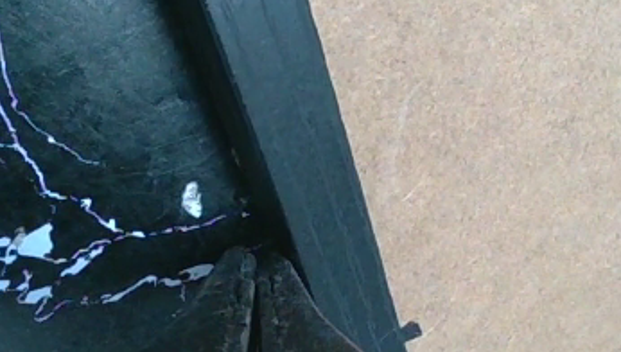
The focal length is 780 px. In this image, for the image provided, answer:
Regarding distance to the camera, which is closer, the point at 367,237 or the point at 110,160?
the point at 110,160

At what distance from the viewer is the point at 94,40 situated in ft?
0.37

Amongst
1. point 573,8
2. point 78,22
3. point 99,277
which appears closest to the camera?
point 78,22

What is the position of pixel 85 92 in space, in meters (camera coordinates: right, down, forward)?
(-0.034, -0.013, 0.116)

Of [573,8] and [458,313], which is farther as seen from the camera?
[458,313]

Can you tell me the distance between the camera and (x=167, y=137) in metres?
0.13

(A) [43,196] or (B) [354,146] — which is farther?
(B) [354,146]

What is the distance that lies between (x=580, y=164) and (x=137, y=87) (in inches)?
4.20

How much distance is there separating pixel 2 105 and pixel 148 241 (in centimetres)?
3.7

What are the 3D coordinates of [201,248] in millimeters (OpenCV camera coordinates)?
(-20, 13, 143)

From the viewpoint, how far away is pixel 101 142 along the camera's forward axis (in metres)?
0.12

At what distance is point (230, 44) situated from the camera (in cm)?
11.8

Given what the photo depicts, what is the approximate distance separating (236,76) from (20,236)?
4.3cm

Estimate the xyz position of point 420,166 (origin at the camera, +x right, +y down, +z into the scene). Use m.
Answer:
(0.021, -0.002, 0.154)

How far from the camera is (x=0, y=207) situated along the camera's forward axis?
0.12 metres

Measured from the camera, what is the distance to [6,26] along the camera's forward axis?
0.346 feet

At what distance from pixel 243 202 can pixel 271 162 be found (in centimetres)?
1.4

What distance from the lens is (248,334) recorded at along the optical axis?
107 mm

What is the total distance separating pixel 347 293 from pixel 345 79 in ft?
0.15

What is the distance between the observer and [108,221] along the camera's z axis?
129mm

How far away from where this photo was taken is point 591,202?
0.19 meters

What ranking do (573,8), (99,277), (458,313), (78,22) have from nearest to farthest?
(78,22)
(99,277)
(573,8)
(458,313)
